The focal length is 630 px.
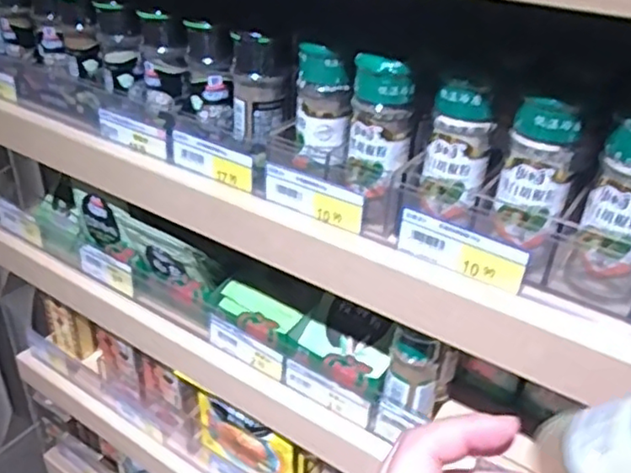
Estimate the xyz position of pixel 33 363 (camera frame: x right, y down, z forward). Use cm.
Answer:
(-37.1, 16.7, 81.6)

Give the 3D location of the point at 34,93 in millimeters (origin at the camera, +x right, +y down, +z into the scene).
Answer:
(-266, -135, 585)

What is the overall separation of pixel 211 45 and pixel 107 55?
4.23 inches

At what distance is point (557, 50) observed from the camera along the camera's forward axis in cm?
38.7

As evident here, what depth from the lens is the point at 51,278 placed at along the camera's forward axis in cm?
70.7

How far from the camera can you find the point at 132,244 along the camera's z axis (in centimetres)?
59.0

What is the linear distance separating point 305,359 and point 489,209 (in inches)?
8.14

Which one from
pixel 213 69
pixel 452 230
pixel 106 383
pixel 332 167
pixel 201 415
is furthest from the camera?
pixel 106 383

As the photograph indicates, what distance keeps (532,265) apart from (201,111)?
261 mm

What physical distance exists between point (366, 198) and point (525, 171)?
0.099 m

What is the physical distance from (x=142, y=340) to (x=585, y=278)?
46.1cm

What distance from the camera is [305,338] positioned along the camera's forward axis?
53.9cm

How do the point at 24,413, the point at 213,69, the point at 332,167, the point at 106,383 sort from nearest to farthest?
the point at 332,167
the point at 213,69
the point at 106,383
the point at 24,413

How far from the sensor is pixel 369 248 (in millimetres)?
419

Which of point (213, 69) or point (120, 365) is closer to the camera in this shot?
point (213, 69)

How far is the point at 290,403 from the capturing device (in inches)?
21.38

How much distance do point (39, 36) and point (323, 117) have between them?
305mm

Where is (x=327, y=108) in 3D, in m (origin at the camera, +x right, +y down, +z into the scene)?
(0.008, -0.086, 0.422)

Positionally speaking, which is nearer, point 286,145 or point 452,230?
point 452,230

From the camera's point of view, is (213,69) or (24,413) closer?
(213,69)

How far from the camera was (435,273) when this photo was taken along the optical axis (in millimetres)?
396

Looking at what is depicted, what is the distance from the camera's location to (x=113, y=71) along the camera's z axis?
1.683ft

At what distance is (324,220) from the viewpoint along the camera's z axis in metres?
0.433
